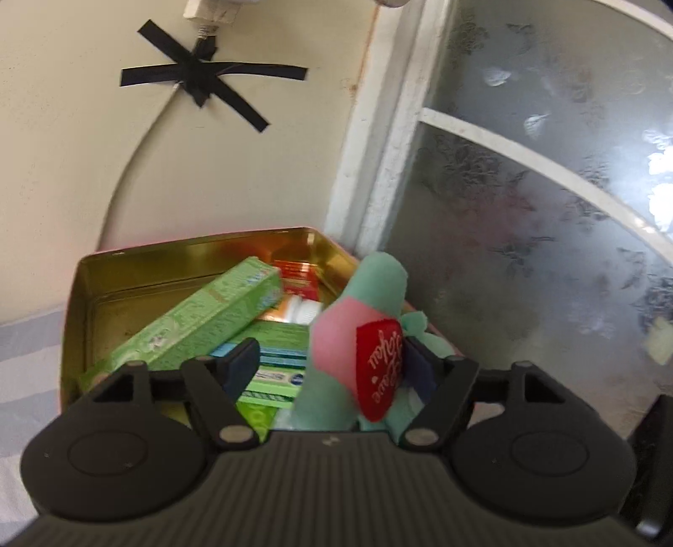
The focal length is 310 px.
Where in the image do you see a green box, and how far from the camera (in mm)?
(202,319), 234 mm

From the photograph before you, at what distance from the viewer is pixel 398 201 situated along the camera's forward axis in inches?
19.91

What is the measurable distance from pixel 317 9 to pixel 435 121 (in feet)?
0.78

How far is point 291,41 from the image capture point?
1.050ft

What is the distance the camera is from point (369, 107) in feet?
1.41

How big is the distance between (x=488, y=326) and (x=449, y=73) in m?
0.39

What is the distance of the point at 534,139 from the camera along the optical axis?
1.039 ft

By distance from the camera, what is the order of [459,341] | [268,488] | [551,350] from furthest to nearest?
[459,341] → [551,350] → [268,488]

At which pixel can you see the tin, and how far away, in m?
(197,248), 0.352 m

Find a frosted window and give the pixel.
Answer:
[547,210]

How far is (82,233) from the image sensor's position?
0.902 feet

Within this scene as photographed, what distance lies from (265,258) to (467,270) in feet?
0.97

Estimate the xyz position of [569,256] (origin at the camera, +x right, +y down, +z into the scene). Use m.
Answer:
(0.310, -0.017, 0.318)

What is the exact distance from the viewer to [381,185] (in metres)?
0.50

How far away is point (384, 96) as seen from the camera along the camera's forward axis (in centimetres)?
42.0

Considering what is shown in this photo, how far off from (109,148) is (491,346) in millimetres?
573

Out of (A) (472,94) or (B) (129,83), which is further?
(A) (472,94)

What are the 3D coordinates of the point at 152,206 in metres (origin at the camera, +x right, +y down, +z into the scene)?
(-0.210, -0.076, 0.327)

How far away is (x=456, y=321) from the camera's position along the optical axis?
476 mm

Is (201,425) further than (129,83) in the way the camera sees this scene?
No

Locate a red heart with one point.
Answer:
(378,366)
